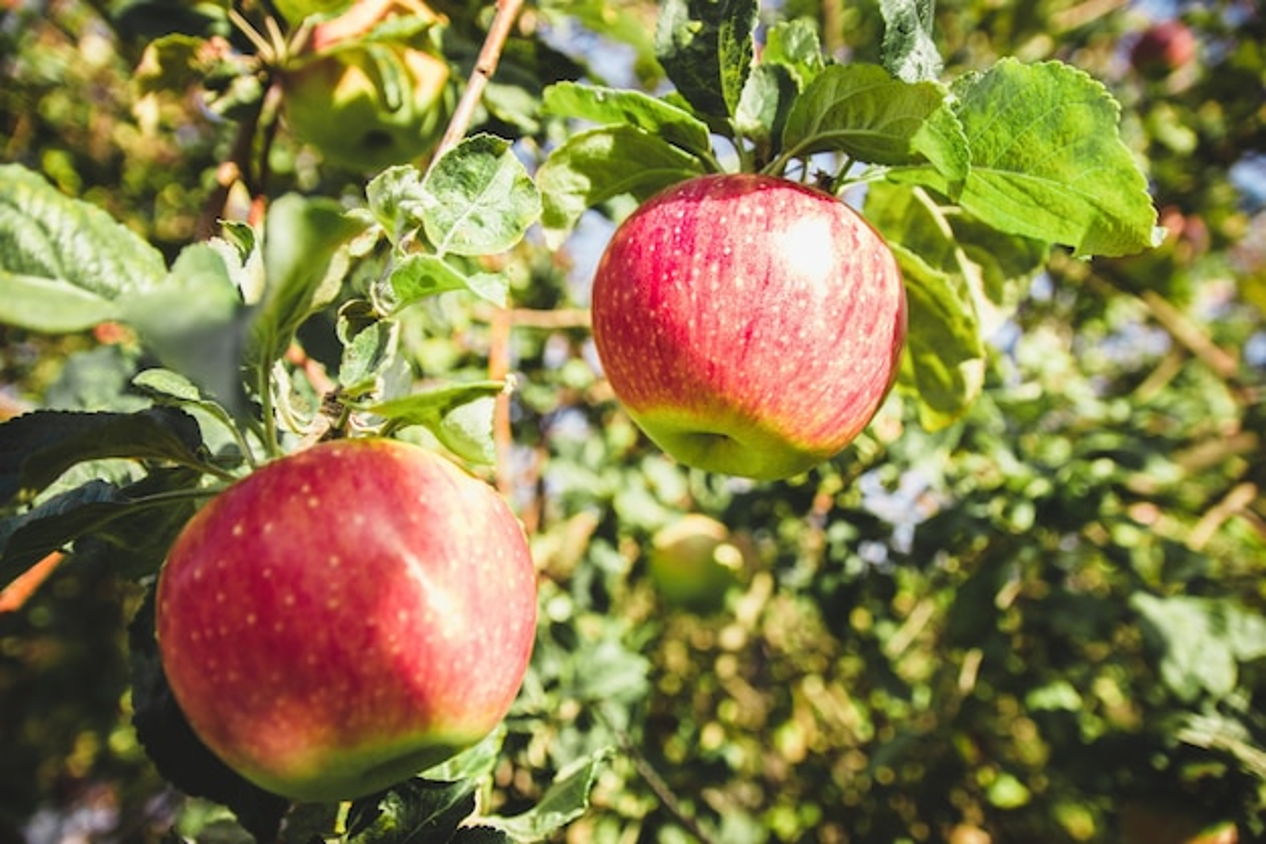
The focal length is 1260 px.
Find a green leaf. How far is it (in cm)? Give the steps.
Position in the image: (931, 304)
Edges: (905, 189), (957, 417)
Span in the image = √((957 − 905)² + (417 − 189)²) = 234 px
Actual span ≈ 6.0 cm
Depth = focal length × actual span / span in the image = 1260 × 6.0 / 234 = 32.3 cm
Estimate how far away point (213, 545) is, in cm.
23.0
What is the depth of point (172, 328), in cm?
17.9
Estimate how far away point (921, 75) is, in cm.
26.3
